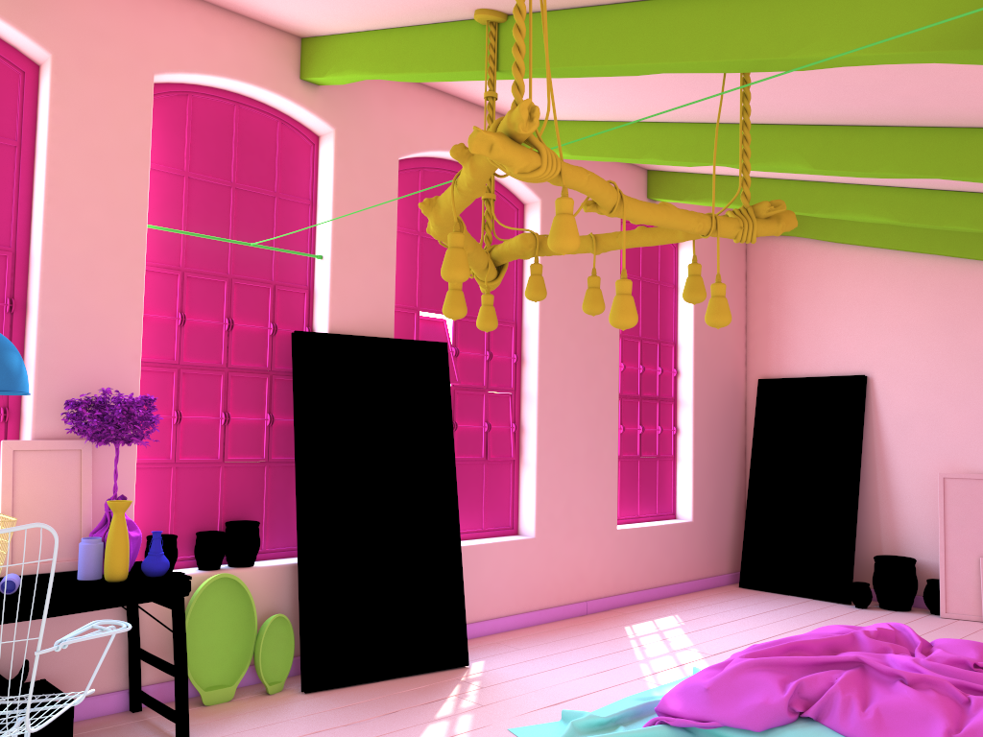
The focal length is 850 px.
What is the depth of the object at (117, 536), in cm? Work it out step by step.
Opposite edges: (119, 500), (116, 582)
True size ≈ 39.9 cm
Apparent size = √((119 − 116)² + (582 − 500)²) = 82 px
Depth = focal length × true size ÷ apparent size = 850 × 39.9 ÷ 82 = 413.6 cm
